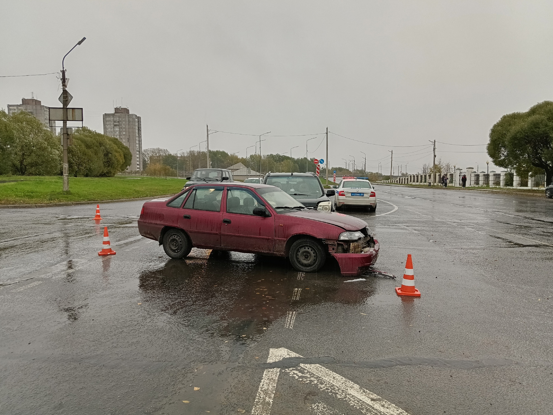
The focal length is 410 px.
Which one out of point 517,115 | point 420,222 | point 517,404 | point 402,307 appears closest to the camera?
point 517,404

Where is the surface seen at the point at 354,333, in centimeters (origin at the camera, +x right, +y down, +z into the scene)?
(83, 134, 440)

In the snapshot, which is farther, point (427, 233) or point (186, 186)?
point (186, 186)

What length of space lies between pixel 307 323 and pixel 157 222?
4.67m

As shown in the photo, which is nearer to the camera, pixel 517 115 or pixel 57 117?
pixel 57 117

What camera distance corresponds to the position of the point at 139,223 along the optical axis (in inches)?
338

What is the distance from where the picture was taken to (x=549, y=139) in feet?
133

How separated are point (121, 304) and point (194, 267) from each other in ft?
7.19

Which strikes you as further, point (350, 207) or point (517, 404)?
point (350, 207)

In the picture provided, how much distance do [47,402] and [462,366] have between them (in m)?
3.40

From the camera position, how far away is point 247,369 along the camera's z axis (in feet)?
11.6

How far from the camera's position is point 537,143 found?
138 ft

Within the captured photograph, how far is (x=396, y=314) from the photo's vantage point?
502 centimetres

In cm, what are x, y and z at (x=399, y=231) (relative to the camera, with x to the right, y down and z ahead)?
(370, 73, 1245)

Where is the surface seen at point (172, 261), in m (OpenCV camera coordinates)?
(-2.01, 1.06, 8.01)

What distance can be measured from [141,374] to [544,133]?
4686 cm

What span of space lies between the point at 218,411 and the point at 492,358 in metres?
2.57

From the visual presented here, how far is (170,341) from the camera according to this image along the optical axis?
417 centimetres

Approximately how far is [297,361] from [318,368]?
22cm

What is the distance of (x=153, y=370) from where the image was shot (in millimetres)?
3531

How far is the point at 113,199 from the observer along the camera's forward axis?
2632 cm

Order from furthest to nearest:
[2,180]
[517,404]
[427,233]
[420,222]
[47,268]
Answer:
1. [2,180]
2. [420,222]
3. [427,233]
4. [47,268]
5. [517,404]

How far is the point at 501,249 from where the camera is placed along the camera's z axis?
959 cm
